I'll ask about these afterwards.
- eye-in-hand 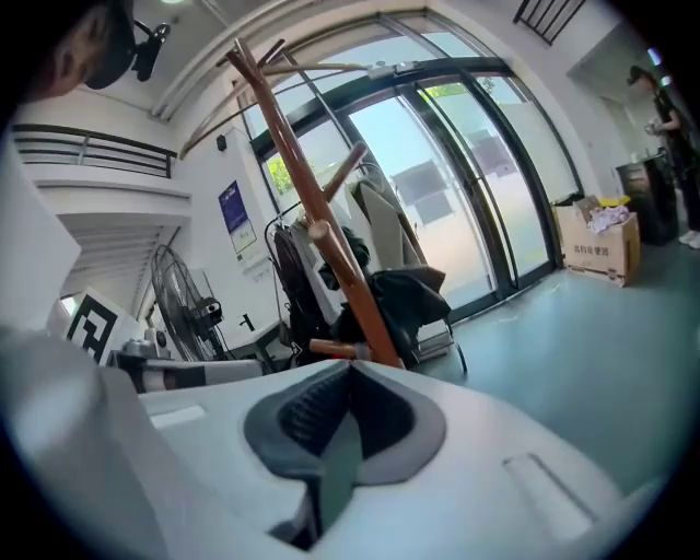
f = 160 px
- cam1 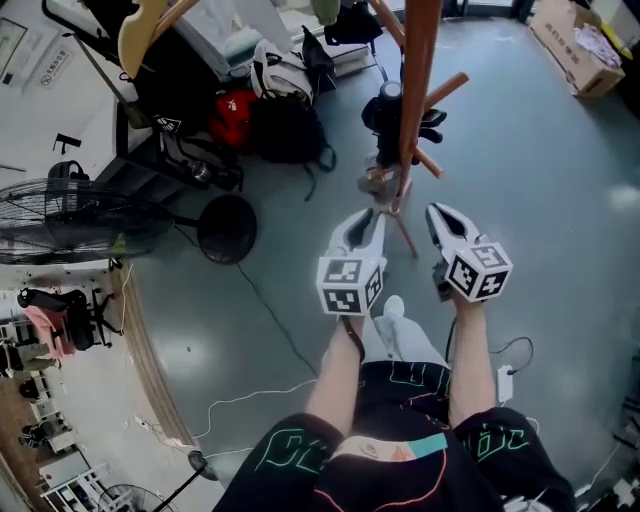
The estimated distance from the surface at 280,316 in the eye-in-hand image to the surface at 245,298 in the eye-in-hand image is 0.46 m.
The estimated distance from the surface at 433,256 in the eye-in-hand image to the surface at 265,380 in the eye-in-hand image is 1.49 m.
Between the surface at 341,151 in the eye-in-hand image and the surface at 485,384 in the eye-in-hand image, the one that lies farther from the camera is the surface at 341,151 in the eye-in-hand image.
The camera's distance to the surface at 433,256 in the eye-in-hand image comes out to 1.34 m.
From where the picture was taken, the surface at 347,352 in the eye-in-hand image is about 0.21 m away.
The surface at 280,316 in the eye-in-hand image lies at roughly 1.26 m from the camera.
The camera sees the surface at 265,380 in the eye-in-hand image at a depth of 0.07 m.
